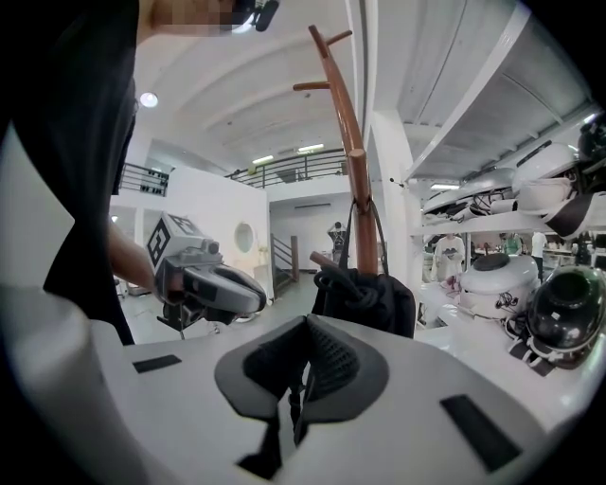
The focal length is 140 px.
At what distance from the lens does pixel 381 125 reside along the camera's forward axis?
1.116 m

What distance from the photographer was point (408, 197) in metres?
1.040

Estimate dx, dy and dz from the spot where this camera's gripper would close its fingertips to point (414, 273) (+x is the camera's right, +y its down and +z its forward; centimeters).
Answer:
(93.6, 18.8, 93.4)

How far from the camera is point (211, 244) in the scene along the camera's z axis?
0.213 metres

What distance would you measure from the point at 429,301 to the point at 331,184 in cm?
359.1

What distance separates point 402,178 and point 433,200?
13.82 inches

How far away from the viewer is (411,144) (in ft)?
5.927

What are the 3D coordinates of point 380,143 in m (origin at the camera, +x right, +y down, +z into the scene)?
(0.764, -1.035, 1.186)

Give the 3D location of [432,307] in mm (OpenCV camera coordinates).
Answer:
(737, 362, 631)

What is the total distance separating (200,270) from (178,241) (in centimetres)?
5.6

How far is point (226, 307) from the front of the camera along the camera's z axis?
0.144m

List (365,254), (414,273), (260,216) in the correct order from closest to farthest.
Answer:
1. (365,254)
2. (414,273)
3. (260,216)

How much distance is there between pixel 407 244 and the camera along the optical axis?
41.16 inches

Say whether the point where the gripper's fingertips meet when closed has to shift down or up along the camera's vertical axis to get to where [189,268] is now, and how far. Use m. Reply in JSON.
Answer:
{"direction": "up", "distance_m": 0.023}

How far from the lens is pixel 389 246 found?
127.6 centimetres

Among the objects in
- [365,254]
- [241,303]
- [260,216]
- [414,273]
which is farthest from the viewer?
[260,216]

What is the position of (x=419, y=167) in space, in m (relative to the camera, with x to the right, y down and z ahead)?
(0.770, -0.522, 0.741)

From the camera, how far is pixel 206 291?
142 mm

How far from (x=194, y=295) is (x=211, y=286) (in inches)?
1.29

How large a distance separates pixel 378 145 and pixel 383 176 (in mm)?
378

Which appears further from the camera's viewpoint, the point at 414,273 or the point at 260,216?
the point at 260,216

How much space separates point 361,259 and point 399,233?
1155mm

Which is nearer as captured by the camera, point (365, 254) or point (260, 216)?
point (365, 254)

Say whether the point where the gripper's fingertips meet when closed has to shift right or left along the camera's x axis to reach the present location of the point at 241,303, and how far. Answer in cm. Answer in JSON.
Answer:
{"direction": "left", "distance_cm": 6.4}

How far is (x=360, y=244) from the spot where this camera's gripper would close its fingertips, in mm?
155

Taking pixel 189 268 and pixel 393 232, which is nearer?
pixel 189 268

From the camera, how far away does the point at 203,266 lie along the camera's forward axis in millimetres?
178
